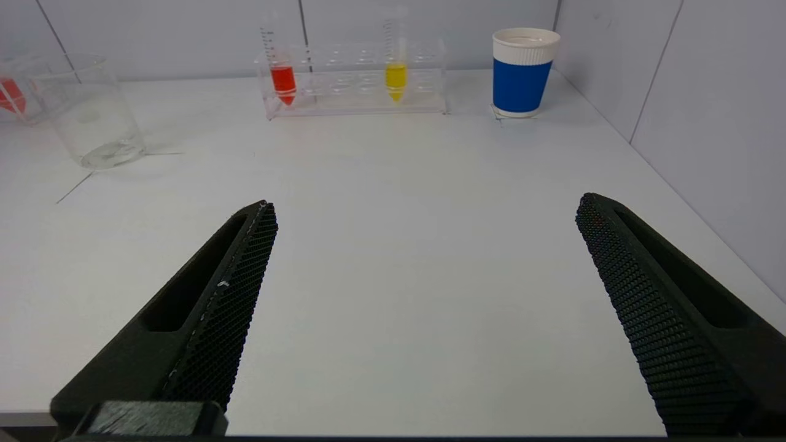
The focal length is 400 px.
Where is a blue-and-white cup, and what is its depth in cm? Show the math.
Location: (525, 45)
Edges: (526, 27), (526, 116)
Span in the image = 116 - 27 = 89 px
Real span ≈ 10.8 cm
Depth = focal length · real span / span in the image = 400 · 10.8 / 89 = 48.5 cm
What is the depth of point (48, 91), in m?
0.389
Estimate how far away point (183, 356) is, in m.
0.072
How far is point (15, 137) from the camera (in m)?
0.512
